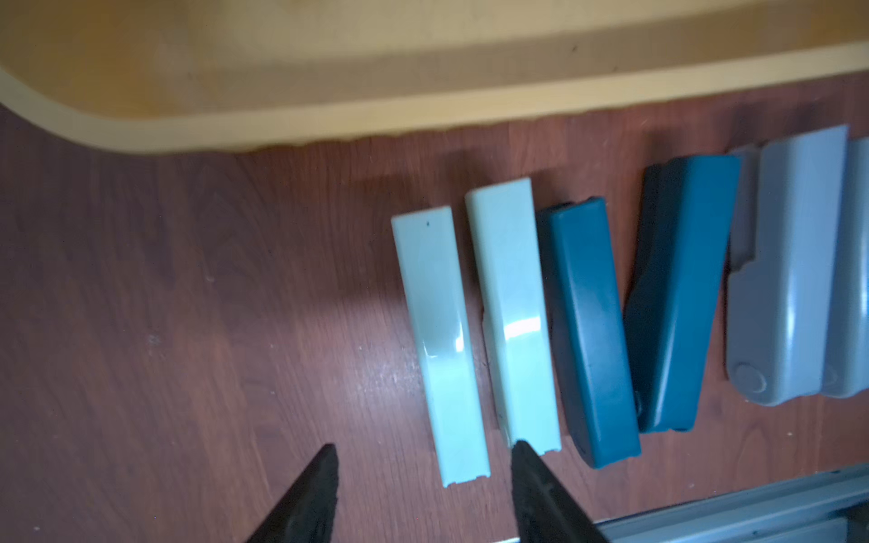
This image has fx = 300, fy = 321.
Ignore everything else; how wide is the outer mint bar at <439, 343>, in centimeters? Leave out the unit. 2.5
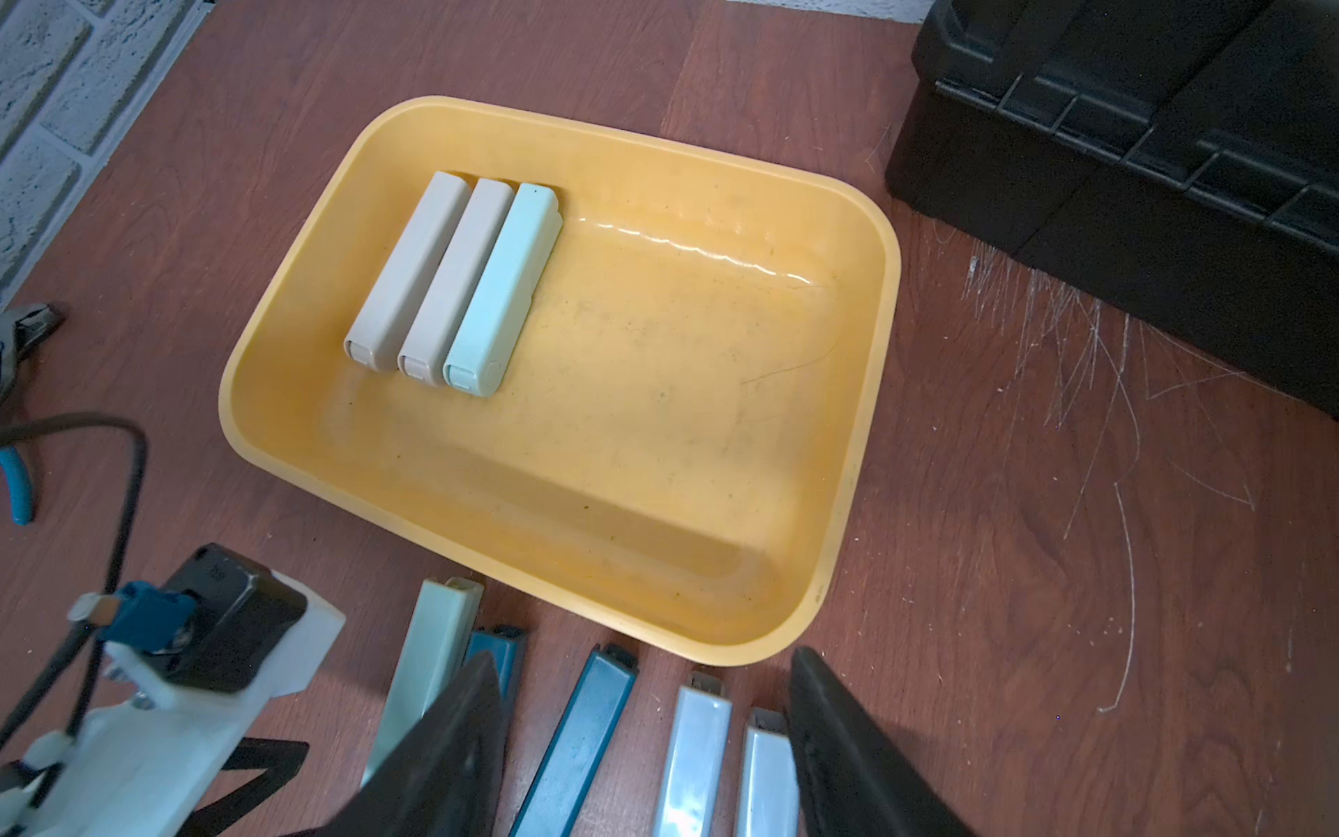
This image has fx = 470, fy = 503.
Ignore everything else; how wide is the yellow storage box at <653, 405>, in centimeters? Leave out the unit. 25.4
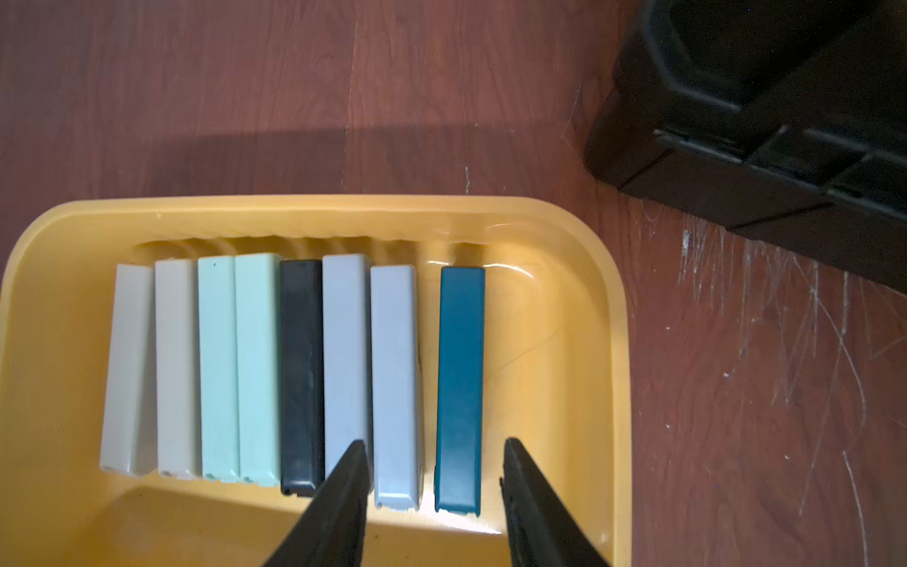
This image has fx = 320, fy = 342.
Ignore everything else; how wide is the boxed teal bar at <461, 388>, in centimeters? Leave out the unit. 2.7
